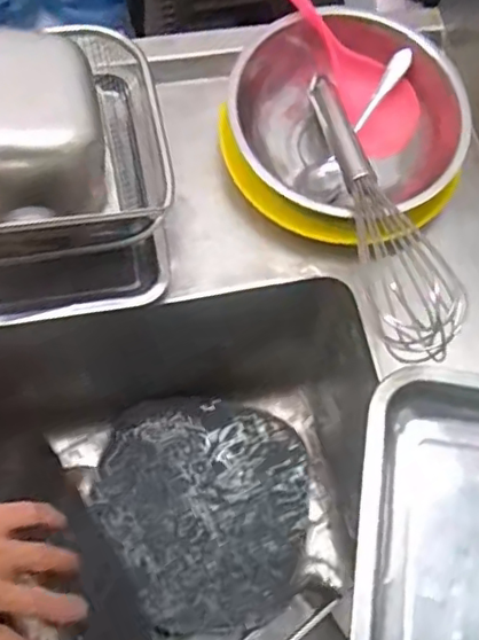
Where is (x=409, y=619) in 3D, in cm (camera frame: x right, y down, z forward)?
(12.3, 21.7, 49.1)

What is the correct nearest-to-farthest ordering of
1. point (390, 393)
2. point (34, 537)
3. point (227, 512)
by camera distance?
point (34, 537) < point (390, 393) < point (227, 512)

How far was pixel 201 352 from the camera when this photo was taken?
81.3 centimetres

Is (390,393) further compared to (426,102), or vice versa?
(426,102)

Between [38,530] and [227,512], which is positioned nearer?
[38,530]

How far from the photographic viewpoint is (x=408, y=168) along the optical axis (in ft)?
2.047

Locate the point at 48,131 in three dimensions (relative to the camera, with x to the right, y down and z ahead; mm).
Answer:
(-136, -134, 494)

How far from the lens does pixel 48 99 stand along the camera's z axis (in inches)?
19.78

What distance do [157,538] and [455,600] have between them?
35.8 cm

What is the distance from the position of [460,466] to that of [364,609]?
0.137 m

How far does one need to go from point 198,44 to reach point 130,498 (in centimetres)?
48.4

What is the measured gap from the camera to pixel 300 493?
0.777 m

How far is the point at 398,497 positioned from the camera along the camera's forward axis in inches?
20.48

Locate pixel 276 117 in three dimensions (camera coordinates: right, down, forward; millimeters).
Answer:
(34, -187, 632)

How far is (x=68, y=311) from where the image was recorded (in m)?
0.546

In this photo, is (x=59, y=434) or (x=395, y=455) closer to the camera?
(x=395, y=455)

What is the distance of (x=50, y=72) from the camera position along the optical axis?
1.655 ft

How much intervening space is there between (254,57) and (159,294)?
0.752 ft

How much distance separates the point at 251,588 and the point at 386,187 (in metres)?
0.441

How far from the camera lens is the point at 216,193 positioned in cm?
60.9

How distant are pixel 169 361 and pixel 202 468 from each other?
13.0 centimetres

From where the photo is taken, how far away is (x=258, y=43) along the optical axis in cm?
60.2

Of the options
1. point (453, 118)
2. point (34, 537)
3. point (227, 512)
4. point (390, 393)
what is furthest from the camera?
point (227, 512)
